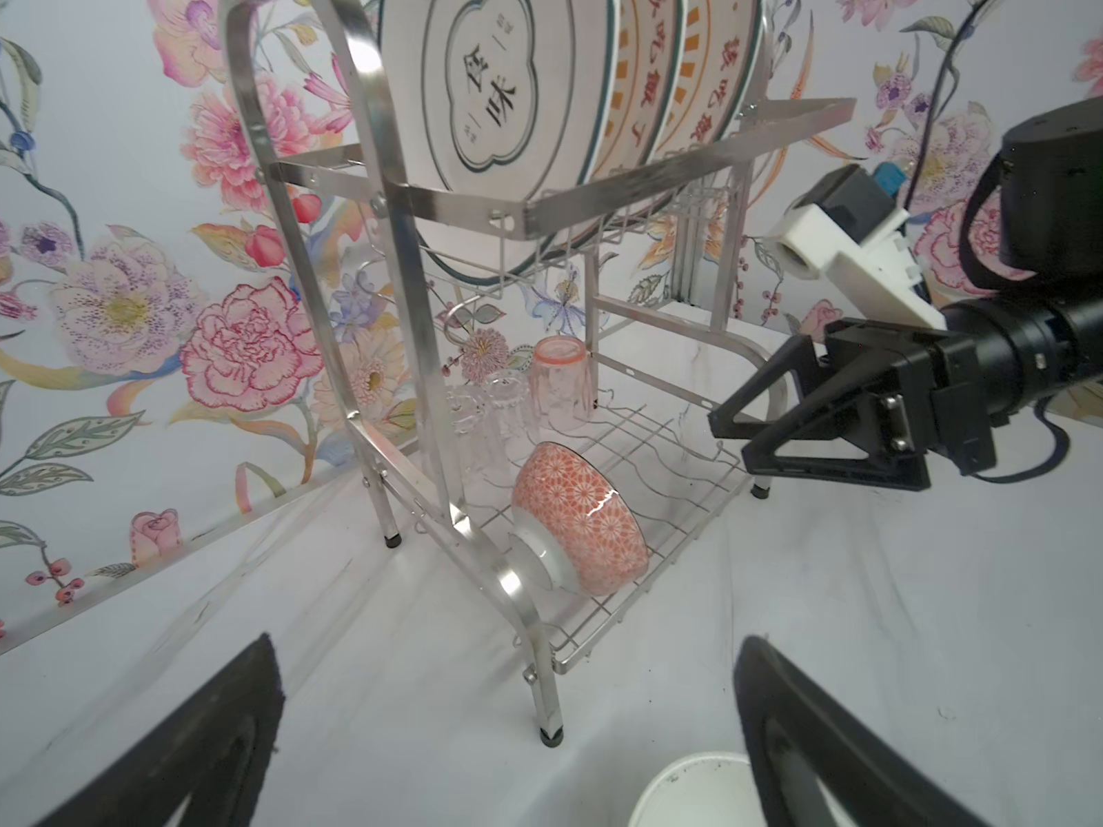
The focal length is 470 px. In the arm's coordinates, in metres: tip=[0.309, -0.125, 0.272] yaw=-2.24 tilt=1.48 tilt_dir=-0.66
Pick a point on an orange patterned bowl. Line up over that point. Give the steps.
Orange patterned bowl: pixel (567, 504)
Where the gripper would land: below the picture
Error right in the picture ≈ 0.031 m
Error up in the picture ≈ 0.171 m
Picture right, in the arm's axes = (cos(yaw), sin(yaw)) = (cos(-2.24), sin(-2.24)) = (-0.620, -0.784)
Picture up, in the arm's axes = (-sin(yaw), cos(yaw)) = (0.784, -0.620)
Move = error right × picture right + error up × picture up = 0.031 × (-0.620, -0.784) + 0.171 × (0.784, -0.620) = (0.115, -0.130) m
New position = tip + move = (0.309, -0.125) + (0.115, -0.130) = (0.424, -0.255) m
Length of the move = √(0.115² + (-0.130)²) = 0.174 m
Lined up before moving (within 0.02 m)? 0.174 ≥ 0.02, so no
